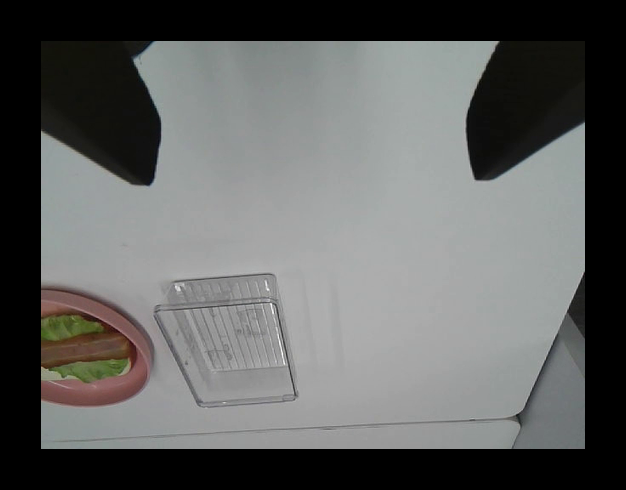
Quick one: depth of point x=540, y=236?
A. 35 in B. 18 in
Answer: B. 18 in
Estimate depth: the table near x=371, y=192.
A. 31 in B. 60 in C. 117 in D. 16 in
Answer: D. 16 in
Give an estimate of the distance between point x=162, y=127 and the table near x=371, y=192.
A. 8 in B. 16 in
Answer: A. 8 in
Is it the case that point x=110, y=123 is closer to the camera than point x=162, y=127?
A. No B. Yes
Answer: B. Yes
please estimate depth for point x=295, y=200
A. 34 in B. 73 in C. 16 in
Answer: C. 16 in
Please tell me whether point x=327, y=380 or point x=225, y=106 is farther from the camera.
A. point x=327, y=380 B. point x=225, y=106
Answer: A. point x=327, y=380
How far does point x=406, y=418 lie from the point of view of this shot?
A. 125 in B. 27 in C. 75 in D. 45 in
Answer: B. 27 in
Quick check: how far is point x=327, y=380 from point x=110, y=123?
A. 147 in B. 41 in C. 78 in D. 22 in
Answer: D. 22 in
